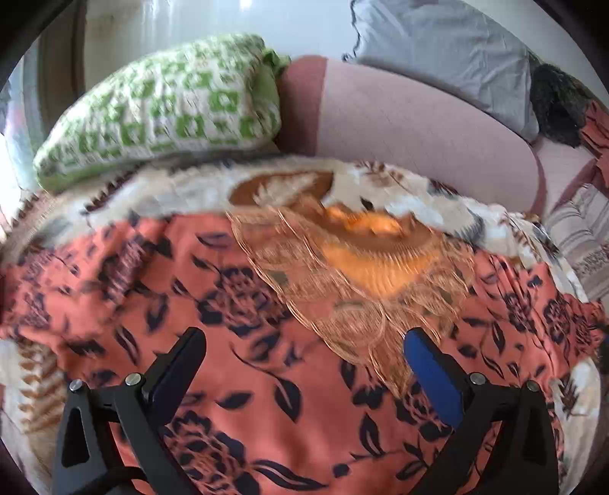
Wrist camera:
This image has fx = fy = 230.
Question: Find the depth of point (466, 117). [cm] A rough figure will do. Write numbers in words.
Answer: thirty-six centimetres

Question: Find the depth of point (275, 274). [cm] A rough figure will do. Write numbers in words.
Answer: nineteen centimetres

Question: Find the depth of point (261, 352). [cm] A rough figure will do. Write numbers in words.
Answer: fifteen centimetres

Question: Find the depth of point (266, 393). [cm] A rough figure will do. Write numbers in words.
Answer: thirteen centimetres

Question: Find the depth of point (459, 304). [cm] A rough figure will do. Write numbers in words.
Answer: twenty centimetres

Question: Find the depth of point (298, 157). [cm] A rough figure will do. Write numbers in words.
Answer: thirty-eight centimetres

Question: Length of the straight line joining point (261, 352) and point (275, 274)? [cm] A rough figure will do. Write numbers in words.
Answer: seven centimetres

